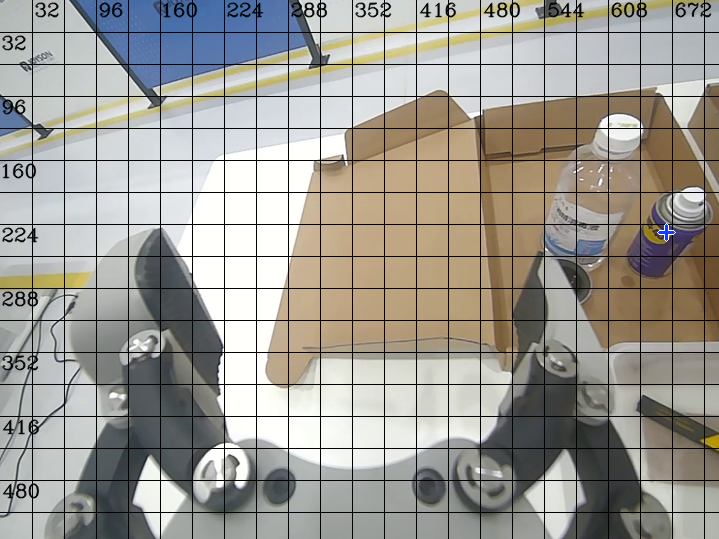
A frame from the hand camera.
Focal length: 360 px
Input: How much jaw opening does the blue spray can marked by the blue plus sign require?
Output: 1.8 in
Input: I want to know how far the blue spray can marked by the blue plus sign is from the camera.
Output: 11.9 in
